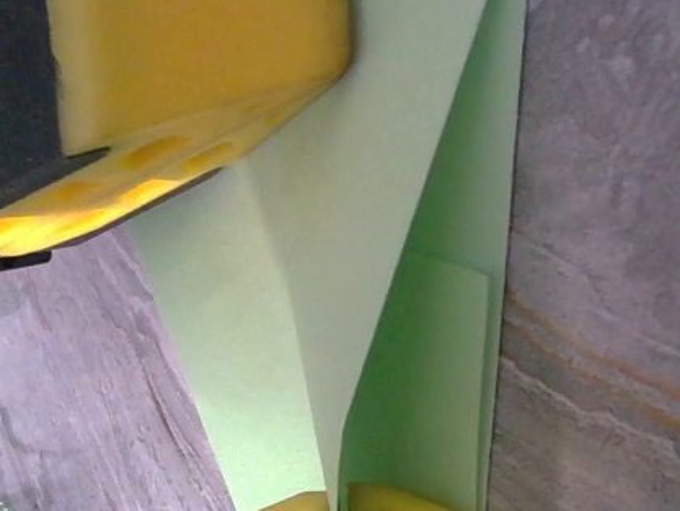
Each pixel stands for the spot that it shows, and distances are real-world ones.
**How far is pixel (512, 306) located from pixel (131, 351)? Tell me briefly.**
approx 118 millimetres

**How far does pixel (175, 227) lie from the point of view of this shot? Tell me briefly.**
Somewhere near 135 millimetres.

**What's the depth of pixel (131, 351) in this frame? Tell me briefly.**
164 millimetres.

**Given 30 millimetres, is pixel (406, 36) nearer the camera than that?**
no

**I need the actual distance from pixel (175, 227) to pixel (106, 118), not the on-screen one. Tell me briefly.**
About 70 millimetres apart.

